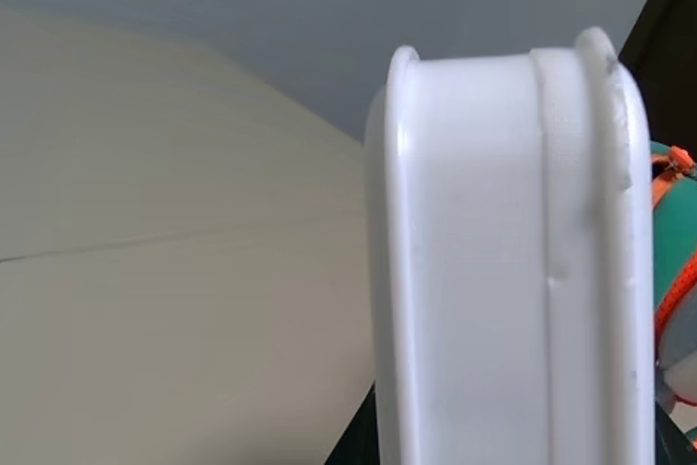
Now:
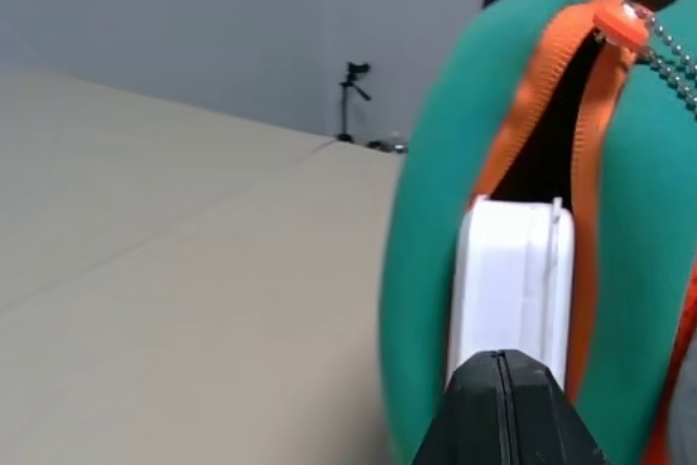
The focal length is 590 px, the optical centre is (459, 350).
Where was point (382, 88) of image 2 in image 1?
hidden
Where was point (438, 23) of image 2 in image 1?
hidden
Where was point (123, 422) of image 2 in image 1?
[274, 346]
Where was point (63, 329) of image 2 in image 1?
[236, 264]
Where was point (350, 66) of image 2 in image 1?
hidden
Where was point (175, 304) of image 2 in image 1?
[317, 277]
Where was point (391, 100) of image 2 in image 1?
hidden
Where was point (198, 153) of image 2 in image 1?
[341, 169]
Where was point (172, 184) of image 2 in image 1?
[320, 186]
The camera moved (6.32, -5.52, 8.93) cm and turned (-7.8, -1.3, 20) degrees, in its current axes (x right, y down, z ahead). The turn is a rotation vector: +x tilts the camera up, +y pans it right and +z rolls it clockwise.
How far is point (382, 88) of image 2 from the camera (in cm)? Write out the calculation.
Same point in image 1: hidden, so can't triangulate
Estimated depth ≈ 262.2 cm
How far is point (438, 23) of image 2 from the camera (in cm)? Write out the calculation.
Same point in image 1: hidden, so can't triangulate
Estimated depth ≈ 236.3 cm
